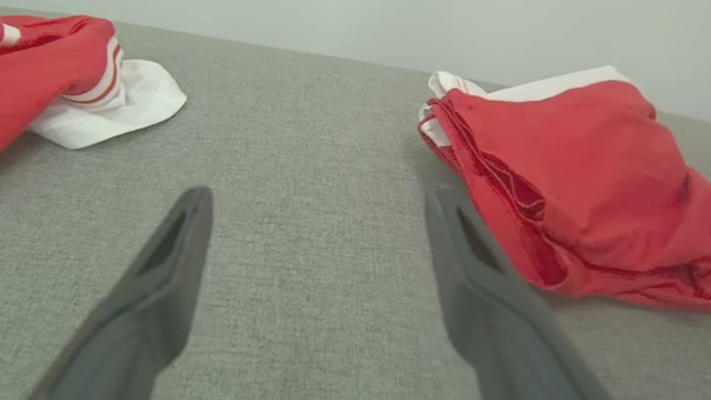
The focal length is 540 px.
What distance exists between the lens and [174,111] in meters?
0.316

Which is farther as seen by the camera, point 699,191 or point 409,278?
point 699,191

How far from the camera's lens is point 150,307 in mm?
75

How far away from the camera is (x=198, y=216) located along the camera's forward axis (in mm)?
95

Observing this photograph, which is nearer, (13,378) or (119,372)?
(119,372)

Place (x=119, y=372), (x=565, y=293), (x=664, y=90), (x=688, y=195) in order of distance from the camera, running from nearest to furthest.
(x=119, y=372) → (x=565, y=293) → (x=688, y=195) → (x=664, y=90)

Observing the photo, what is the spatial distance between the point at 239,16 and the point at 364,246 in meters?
0.454

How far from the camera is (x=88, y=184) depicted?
25.2 centimetres

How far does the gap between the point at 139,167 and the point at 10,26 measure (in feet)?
0.402

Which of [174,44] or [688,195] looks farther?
[174,44]

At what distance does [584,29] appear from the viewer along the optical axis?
65.8cm

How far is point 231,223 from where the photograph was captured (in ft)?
0.824

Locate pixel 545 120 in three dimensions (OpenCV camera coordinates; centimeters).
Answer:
(10.6, -4.4, 30.3)

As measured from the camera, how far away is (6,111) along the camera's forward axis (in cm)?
23.6

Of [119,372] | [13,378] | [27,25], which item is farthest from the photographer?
[27,25]

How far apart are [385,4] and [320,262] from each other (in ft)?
1.520

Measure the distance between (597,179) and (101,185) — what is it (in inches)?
9.63

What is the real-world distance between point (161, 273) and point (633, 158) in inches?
10.77

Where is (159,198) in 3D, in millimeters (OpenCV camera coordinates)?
(-94, 0, 253)

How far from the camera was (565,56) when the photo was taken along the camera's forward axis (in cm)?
67.6

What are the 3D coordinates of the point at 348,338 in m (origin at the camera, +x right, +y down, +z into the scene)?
(-0.002, 0.056, 0.217)

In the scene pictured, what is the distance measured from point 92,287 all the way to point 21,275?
2.9 cm

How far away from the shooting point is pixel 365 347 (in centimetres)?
21.6
